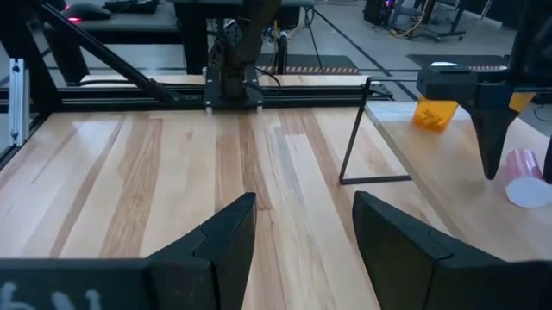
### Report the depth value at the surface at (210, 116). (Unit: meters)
0.581 m

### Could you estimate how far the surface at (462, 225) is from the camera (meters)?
0.215 m

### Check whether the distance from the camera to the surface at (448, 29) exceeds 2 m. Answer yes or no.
Yes

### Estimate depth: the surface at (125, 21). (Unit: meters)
0.836 m

